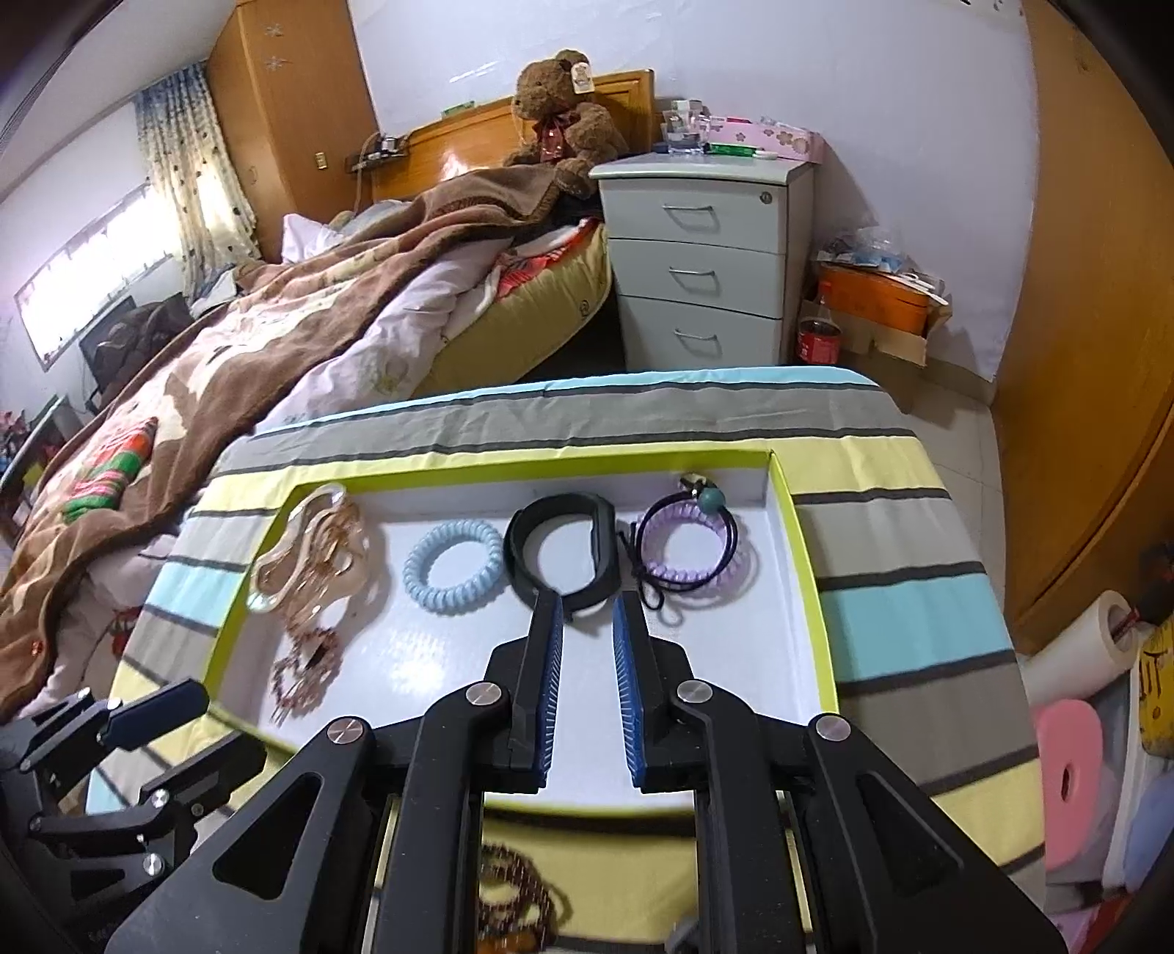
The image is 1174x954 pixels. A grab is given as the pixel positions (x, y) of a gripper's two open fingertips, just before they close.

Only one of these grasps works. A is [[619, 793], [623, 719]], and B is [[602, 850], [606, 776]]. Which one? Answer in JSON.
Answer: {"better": "B", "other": "finger_hits_object"}

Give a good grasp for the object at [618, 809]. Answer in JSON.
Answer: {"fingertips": [[603, 846], [605, 779]]}

